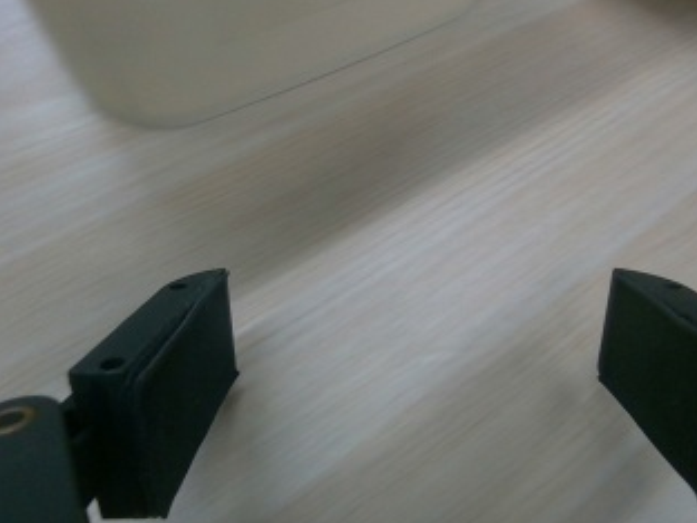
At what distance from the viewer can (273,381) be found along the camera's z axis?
0.110 m

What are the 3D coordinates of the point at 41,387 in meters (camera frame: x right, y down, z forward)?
(-0.066, 0.027, 0.109)

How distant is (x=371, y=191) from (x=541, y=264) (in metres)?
0.050

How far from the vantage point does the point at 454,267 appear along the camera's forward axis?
125 mm

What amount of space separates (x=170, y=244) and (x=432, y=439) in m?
0.079

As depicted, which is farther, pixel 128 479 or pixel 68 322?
pixel 68 322

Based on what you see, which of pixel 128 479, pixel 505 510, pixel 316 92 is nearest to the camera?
pixel 128 479

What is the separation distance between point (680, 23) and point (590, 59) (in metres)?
0.046

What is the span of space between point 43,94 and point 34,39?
0.026 metres

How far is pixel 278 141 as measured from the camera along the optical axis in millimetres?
143

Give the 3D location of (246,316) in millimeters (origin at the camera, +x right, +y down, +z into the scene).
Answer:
(-24, 13, 117)

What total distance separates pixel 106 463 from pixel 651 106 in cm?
17.8

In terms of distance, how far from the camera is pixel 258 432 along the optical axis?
0.105 metres

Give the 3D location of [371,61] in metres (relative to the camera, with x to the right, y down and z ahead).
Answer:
(0.008, -0.066, 0.160)

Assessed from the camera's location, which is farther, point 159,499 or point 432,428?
point 432,428

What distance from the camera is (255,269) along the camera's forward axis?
0.123 m

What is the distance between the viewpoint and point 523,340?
0.378 feet

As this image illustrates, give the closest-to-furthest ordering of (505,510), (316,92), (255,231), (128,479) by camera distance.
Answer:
1. (128,479)
2. (505,510)
3. (255,231)
4. (316,92)

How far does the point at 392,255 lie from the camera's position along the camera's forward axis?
0.126 m

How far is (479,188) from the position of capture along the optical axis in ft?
0.449

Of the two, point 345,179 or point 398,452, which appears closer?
point 398,452

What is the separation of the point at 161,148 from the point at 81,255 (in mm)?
37

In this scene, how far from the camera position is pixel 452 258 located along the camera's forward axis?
12.6cm
